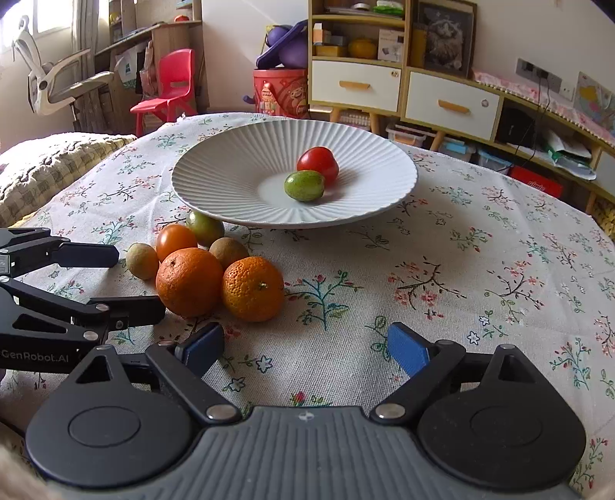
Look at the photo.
Q: Determine whether the orange seen at 253,285 is narrower than 0.01 meters. Answer yes or no.
A: no
Q: Tell me the distance between the tan round fruit seen at 142,257 and the white ribbed plate seen at 231,177. In metres, please. Just the number.
A: 0.118
Q: I want to know how far the tan round fruit seen at 142,257 is from the camera. In metres, please. Just the number.
A: 0.169
